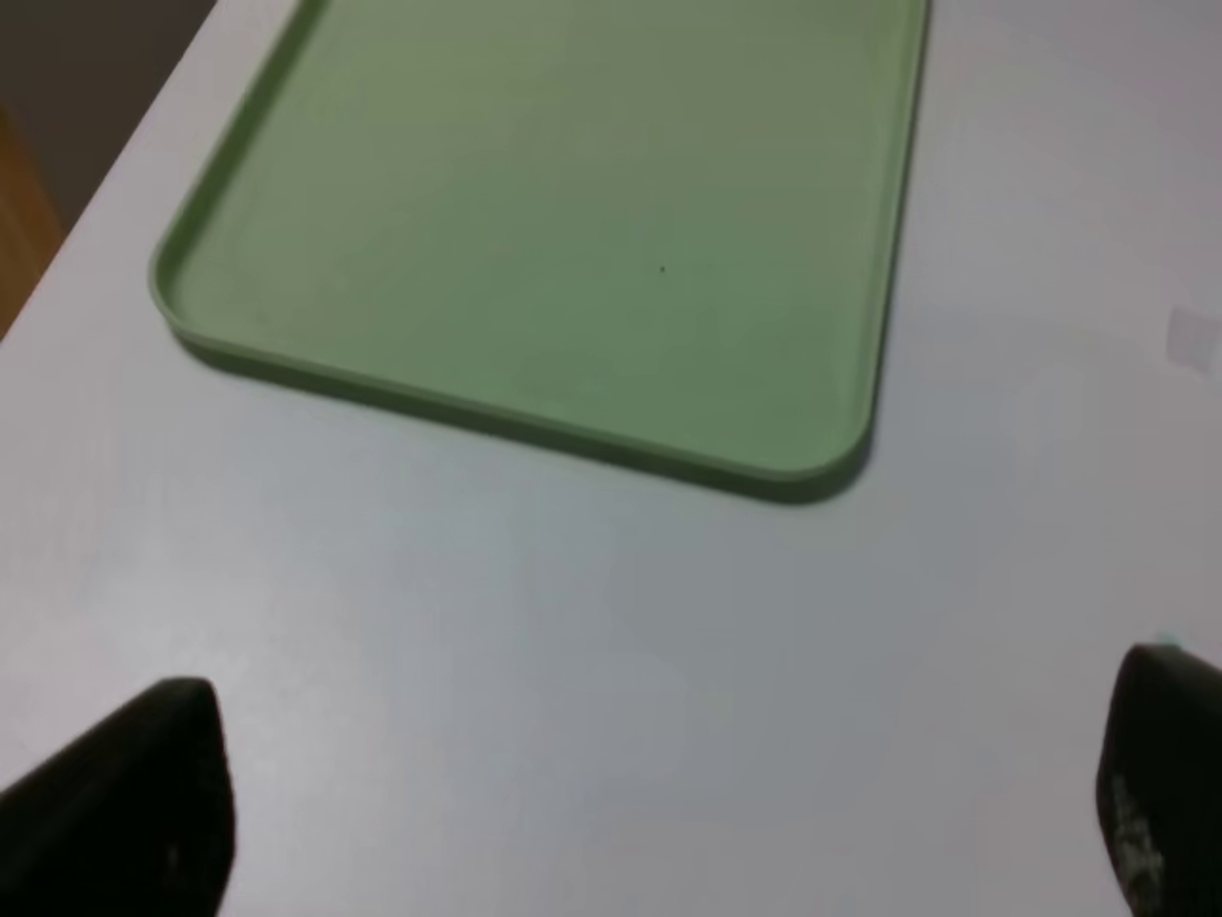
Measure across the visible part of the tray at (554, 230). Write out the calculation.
Real span ≈ 26.7 cm
Edges: (212, 159), (895, 256)
Apparent span = √((895 - 212)² + (256 - 159)²) = 690 px
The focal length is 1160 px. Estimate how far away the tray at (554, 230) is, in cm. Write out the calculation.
Depth = focal length × real span / apparent span = 1160 × 26.7 / 690 = 44.9 cm
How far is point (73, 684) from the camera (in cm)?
34.7
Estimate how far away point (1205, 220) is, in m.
0.486
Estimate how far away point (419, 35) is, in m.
0.504
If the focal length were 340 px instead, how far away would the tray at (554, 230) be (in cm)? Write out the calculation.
Depth = focal length × real span / apparent span = 340 × 26.7 / 690 = 13.2 cm
